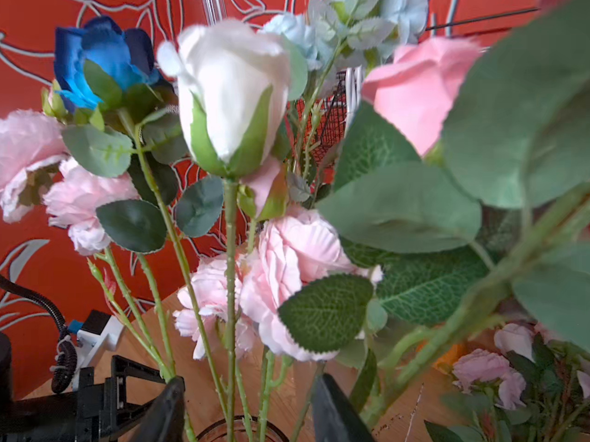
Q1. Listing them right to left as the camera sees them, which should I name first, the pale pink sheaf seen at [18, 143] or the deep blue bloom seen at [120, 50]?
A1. the deep blue bloom

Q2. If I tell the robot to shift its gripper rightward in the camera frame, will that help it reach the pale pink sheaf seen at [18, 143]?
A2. no

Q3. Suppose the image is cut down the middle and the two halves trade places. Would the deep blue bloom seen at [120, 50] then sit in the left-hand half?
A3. no

